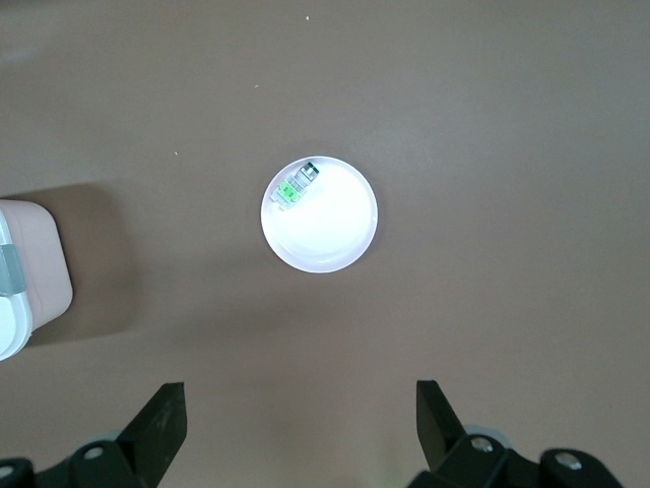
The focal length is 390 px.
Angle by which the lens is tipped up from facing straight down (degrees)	8
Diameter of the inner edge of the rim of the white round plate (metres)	0.17
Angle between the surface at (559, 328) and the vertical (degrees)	90
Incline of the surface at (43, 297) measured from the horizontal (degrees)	80
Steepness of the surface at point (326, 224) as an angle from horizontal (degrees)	2
